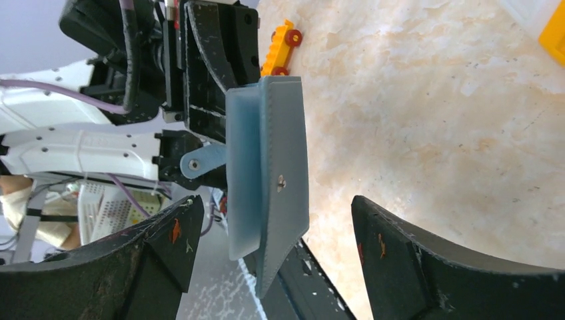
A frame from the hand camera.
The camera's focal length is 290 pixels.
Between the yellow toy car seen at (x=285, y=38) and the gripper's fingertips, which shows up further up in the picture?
the yellow toy car seen at (x=285, y=38)

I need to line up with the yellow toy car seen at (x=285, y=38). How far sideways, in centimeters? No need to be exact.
1 to the right

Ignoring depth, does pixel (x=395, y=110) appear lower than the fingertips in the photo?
no

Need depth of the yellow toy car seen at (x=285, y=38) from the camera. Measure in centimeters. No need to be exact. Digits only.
48

